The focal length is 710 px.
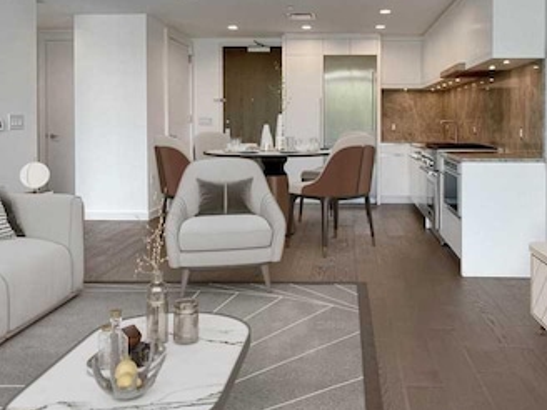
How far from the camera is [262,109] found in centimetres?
1112

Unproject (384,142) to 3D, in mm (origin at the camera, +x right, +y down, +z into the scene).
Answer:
(1602, -898, 10059)

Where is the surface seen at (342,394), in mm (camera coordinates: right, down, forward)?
(294, 800, 2951)

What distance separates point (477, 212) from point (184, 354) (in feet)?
10.7

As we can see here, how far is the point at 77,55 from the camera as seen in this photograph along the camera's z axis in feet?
28.2

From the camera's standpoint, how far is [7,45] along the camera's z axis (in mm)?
5739

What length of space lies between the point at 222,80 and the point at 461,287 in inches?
256

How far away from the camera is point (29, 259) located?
13.2 feet

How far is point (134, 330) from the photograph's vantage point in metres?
2.29

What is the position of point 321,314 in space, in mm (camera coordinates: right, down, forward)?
(291, 662, 4244)

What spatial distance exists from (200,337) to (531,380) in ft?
4.91

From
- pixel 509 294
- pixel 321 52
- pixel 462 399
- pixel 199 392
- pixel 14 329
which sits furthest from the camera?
pixel 321 52

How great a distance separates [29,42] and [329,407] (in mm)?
4552

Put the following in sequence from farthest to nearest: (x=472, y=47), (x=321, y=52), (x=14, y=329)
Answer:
(x=321, y=52)
(x=472, y=47)
(x=14, y=329)

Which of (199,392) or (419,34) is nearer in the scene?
(199,392)

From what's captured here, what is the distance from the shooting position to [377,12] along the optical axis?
7.89m

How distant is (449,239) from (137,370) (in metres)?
4.41

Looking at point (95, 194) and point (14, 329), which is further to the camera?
point (95, 194)

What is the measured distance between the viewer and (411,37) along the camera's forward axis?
9.92 m

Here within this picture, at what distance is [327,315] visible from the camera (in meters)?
4.20

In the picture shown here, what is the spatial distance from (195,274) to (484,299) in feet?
7.12

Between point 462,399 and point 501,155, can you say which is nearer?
point 462,399

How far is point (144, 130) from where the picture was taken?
27.9 ft
